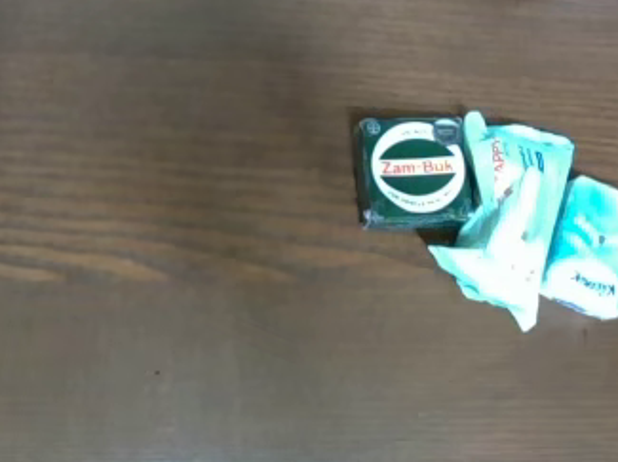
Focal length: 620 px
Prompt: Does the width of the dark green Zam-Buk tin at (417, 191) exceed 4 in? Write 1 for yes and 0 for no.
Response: 0

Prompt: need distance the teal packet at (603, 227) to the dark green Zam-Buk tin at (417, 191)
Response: Roughly 4.4 in in a straight line.

